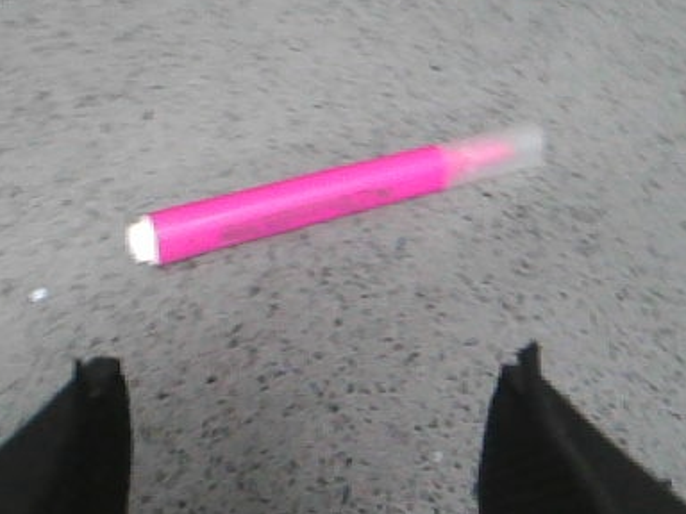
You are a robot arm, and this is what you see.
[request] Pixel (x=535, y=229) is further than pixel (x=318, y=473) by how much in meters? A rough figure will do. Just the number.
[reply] 0.04
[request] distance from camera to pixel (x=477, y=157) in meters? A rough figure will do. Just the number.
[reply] 0.28
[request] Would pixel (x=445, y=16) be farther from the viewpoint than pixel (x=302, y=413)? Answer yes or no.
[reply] Yes.
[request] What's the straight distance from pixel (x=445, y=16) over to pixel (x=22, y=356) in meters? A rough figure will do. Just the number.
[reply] 0.18
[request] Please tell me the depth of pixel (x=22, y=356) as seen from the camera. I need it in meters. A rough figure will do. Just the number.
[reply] 0.24
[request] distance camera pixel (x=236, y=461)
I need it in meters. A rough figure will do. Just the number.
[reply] 0.24
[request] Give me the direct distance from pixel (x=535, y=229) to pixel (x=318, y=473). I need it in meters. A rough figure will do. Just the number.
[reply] 0.10
